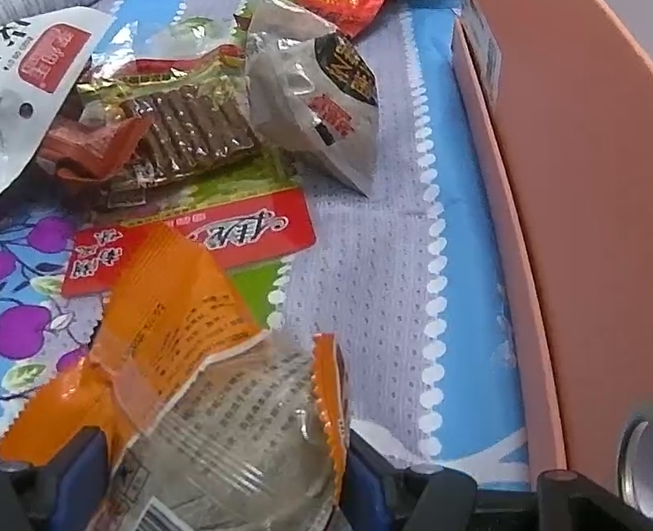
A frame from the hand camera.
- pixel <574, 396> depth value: 14.7 centimeters.
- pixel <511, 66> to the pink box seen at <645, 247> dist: 12.7 centimeters.
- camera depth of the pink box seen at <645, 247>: 11.2 centimeters.
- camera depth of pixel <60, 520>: 8.4 centimeters.
